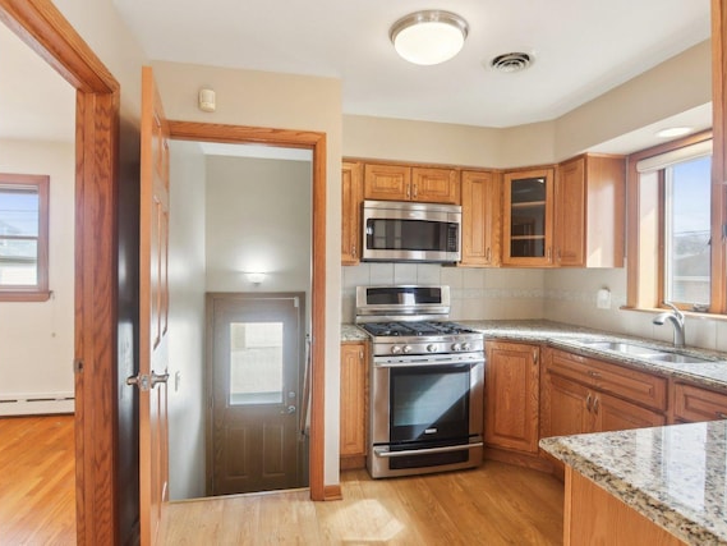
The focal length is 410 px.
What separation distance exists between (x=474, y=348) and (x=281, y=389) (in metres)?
2.25

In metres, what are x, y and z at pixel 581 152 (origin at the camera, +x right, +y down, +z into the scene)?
(1.50, -0.82, 2.78)

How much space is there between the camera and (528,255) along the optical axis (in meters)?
3.12

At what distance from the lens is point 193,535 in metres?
2.13

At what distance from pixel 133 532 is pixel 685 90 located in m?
3.42

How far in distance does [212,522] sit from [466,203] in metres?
2.65

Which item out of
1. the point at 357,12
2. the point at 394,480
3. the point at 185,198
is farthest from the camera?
the point at 185,198

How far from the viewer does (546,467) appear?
271 centimetres

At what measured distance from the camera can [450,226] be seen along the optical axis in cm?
312

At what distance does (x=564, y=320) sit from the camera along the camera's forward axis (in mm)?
3374

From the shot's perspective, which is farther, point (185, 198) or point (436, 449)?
point (185, 198)

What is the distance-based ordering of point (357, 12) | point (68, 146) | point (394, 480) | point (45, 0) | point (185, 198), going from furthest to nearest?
point (68, 146)
point (185, 198)
point (394, 480)
point (357, 12)
point (45, 0)

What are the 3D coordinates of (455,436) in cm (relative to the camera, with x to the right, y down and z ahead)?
(62, 110, 275)

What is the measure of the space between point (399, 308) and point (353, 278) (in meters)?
0.44

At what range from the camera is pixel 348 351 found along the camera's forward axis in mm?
2723

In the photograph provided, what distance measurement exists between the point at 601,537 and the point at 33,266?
4.91 metres

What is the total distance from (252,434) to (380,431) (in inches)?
78.0

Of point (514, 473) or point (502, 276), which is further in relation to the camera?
point (502, 276)

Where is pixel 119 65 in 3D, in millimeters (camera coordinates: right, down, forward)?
(-1057, -898, 1831)

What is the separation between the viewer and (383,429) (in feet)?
8.71

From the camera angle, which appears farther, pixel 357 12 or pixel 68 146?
pixel 68 146

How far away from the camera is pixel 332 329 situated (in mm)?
2472

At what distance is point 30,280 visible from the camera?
4.06 m
